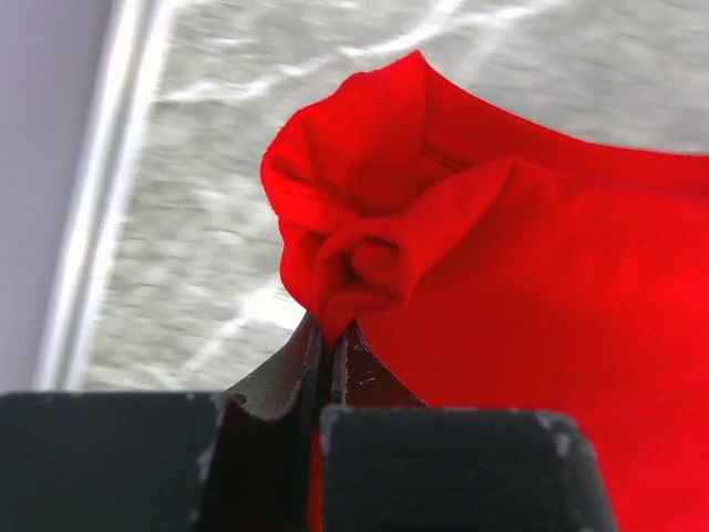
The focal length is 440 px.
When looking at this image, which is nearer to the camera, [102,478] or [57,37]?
[102,478]

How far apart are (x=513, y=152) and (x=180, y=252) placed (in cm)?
14.2

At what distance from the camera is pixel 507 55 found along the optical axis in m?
0.156

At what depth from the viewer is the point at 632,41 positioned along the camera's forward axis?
0.150 metres

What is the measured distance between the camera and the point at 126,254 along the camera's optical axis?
7.65 inches

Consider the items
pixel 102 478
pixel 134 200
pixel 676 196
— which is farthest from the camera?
pixel 134 200

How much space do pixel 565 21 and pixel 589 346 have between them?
116 millimetres

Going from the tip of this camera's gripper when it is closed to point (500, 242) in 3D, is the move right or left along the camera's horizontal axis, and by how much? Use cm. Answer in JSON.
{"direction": "right", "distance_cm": 5.9}

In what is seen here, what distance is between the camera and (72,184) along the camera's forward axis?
0.646 ft

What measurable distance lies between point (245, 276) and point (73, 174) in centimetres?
9.3

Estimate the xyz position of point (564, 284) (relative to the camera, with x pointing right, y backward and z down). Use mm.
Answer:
(77, -157, 6)

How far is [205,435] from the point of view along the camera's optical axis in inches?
1.34

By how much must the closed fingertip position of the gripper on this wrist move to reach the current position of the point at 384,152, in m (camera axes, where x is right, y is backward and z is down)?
(0.016, 0.008, -0.056)

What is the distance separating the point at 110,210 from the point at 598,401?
0.215 meters

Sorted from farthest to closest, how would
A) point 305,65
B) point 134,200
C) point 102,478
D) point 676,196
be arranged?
point 134,200
point 305,65
point 676,196
point 102,478

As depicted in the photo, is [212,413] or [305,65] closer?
[212,413]

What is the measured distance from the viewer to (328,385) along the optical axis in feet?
0.287

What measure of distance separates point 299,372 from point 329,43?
0.129 meters

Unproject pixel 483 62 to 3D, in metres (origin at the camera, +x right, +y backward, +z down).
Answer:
(0.048, -0.158, -0.075)

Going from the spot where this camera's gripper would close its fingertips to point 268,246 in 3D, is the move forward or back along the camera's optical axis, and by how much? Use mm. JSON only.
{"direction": "forward", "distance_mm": 35}

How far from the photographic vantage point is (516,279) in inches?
6.26

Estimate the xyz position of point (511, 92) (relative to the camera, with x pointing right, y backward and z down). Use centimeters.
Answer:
(5.8, -15.8, -6.5)

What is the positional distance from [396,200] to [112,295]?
141 mm

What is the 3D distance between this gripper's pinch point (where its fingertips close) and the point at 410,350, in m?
0.035

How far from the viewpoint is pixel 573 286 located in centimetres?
15.6

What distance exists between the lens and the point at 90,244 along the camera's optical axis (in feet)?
0.646

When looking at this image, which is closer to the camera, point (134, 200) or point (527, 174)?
point (527, 174)
